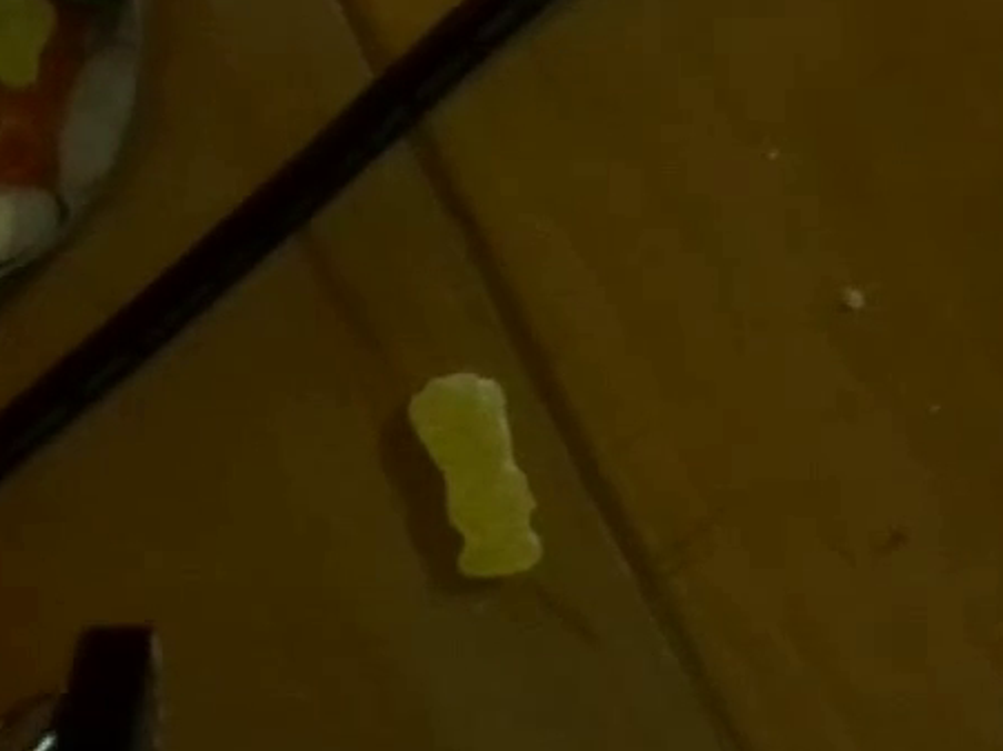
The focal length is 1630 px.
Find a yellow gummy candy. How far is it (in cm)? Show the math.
Position in the image: (459, 403)
Opposite edges: (448, 376), (504, 575)
Size in pixels = sqrt((504 - 448)^2 + (575 - 376)^2) = 207 px
Actual size: about 2.9 cm
Distance from the camera = focal length * actual size / size in pixels = 1630 * 2.9 / 207 = 22.8 cm
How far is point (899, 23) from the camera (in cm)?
21.2
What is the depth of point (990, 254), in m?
0.218
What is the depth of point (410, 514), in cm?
23.0
